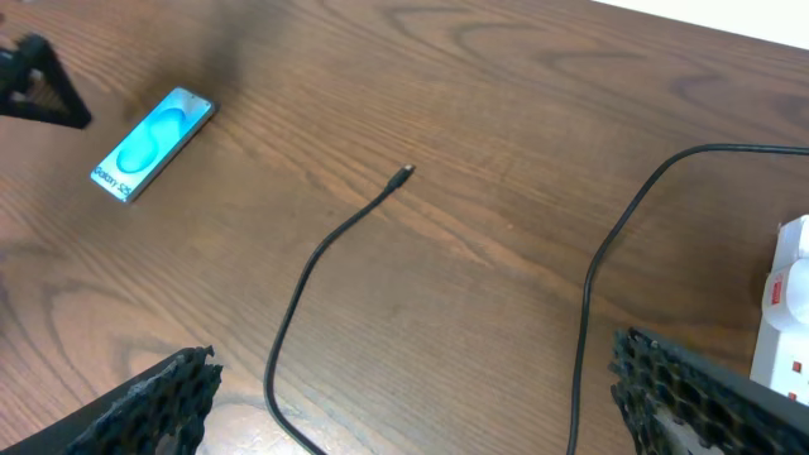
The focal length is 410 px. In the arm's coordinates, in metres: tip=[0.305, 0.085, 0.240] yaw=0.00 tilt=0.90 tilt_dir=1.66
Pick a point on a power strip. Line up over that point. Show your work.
Power strip: pixel (779, 372)
Spot straight below the gripper: (436, 416)
Error right in the picture ≈ 0.234 m
Error up in the picture ≈ 0.027 m
Picture right, in the arm's axes = (cos(yaw), sin(yaw)) = (cos(0.00), sin(0.00)) = (1.000, 0.000)
Picture up, in the arm's axes = (-sin(yaw), cos(yaw)) = (0.000, 1.000)
Move = error right · picture right + error up · picture up = 0.234 · (1.000, 0.000) + 0.027 · (0.000, 1.000) = (0.234, 0.027) m
Goal = tip + move = (0.305, 0.085) + (0.234, 0.027) = (0.539, 0.112) m
Distance to move = √(0.234² + 0.027²) = 0.236 m
Lined up before moving (within 0.02 m)? 0.236 ≥ 0.02, so no
